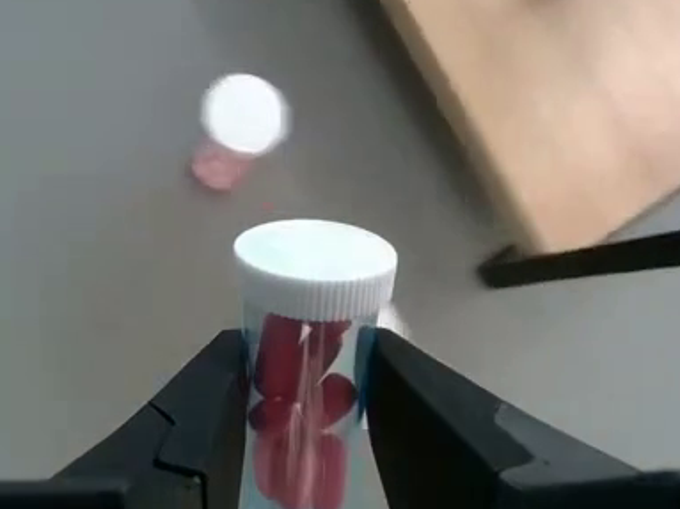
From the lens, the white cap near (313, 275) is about 0.090m away.
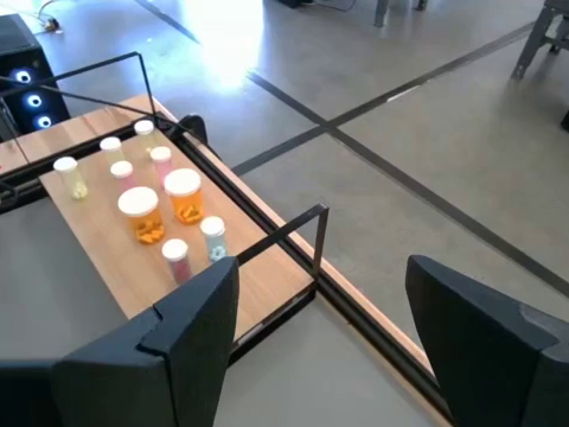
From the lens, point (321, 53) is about 2.810m away.
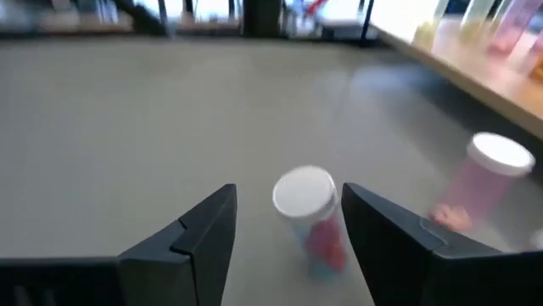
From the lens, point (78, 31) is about 0.413m away.
